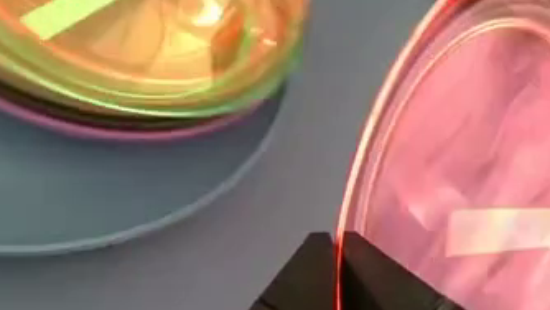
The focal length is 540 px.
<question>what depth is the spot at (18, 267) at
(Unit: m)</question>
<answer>around 0.196m</answer>
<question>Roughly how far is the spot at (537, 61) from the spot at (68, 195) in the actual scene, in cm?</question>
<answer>around 17.6cm</answer>
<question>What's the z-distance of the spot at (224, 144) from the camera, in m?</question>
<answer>around 0.241m</answer>
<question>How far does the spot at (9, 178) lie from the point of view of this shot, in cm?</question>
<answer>around 20.0cm</answer>
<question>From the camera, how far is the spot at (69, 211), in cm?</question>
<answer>around 20.1cm</answer>
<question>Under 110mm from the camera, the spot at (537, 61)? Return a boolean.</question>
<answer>false</answer>
